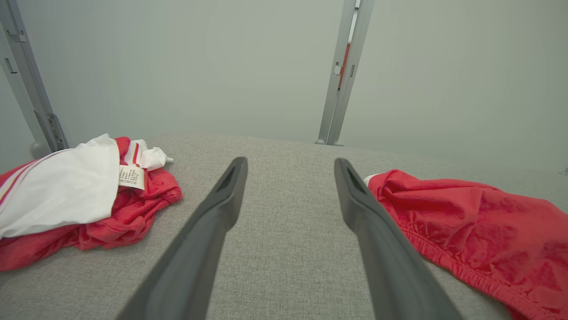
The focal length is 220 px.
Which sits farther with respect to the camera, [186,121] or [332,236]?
[186,121]

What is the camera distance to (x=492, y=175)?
0.42m

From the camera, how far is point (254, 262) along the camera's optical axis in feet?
0.69

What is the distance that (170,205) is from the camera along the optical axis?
26.5 centimetres

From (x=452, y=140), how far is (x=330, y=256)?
788 millimetres

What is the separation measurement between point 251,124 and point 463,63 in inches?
27.18

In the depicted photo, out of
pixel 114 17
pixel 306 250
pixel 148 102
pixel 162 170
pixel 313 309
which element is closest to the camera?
pixel 313 309

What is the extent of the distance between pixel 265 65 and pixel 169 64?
0.30 metres

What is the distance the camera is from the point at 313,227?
25.2cm

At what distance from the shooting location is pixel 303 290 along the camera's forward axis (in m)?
0.19

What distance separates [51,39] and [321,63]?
85.6 cm

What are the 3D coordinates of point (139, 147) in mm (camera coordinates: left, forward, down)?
(198, 294, -8)

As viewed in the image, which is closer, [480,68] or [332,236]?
[332,236]

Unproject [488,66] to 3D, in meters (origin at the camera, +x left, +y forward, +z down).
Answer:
(-0.630, 0.643, -0.265)

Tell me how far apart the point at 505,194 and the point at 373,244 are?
0.899 feet

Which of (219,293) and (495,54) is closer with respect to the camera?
(219,293)

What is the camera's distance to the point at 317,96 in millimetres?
712

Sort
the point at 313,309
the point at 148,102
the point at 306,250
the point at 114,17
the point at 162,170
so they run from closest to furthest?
the point at 313,309 < the point at 306,250 < the point at 162,170 < the point at 114,17 < the point at 148,102

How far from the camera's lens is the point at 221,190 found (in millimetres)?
83

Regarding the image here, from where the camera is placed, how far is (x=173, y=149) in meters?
0.39

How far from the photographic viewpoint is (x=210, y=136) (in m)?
0.45

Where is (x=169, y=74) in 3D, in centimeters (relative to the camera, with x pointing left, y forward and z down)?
(36.7, 69.1, -25.4)

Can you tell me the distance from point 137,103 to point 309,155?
2.198ft
